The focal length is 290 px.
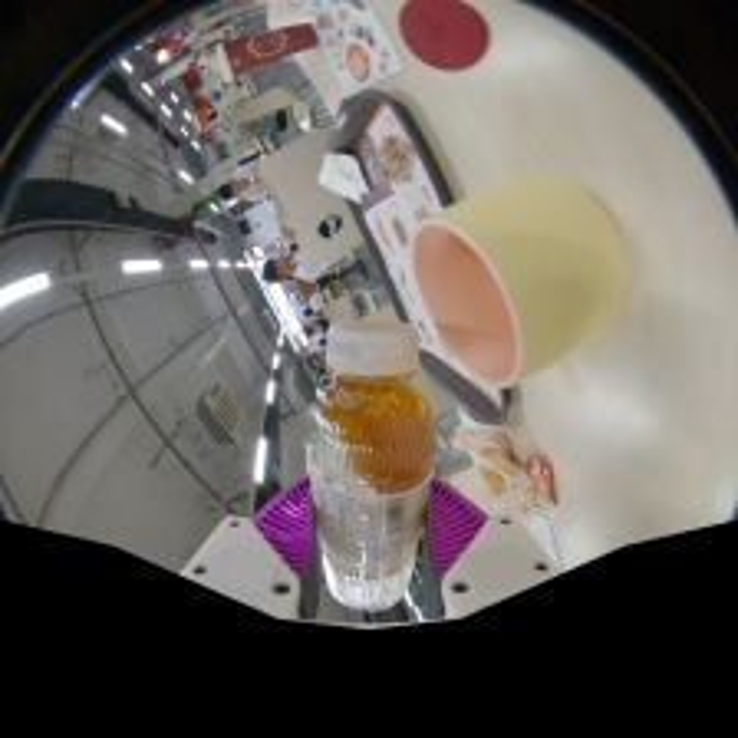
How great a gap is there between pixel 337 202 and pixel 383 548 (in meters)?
0.656

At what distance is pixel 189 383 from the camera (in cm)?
461.4

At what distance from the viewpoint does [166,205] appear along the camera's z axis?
487.6 cm

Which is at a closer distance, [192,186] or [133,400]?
[133,400]

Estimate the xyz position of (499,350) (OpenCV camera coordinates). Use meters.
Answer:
(0.070, -0.009, 0.145)

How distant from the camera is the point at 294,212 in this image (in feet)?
1.935

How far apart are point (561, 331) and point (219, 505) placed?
5.136 meters

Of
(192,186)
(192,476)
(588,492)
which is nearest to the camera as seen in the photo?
(588,492)

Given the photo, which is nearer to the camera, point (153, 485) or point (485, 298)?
point (485, 298)

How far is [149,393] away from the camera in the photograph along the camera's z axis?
3.362 meters

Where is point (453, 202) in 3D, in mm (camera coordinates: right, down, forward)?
(71, -142, 210)

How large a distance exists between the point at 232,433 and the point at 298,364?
420.8cm

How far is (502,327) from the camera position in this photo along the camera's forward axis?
153 mm

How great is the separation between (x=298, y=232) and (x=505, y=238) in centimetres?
62.5

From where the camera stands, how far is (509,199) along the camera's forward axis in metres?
0.093

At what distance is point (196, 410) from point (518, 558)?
465.2 centimetres

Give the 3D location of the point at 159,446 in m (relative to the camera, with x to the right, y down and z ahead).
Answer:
(-3.065, 1.146, 3.248)

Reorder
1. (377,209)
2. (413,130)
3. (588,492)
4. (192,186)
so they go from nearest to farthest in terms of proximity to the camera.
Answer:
(413,130) < (588,492) < (377,209) < (192,186)

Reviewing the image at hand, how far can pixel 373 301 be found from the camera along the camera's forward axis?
281.1cm

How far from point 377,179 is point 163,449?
14.799 ft

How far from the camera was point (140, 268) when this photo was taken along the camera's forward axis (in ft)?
9.237

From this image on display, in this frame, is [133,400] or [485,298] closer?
[485,298]

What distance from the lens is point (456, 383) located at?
42.3 centimetres
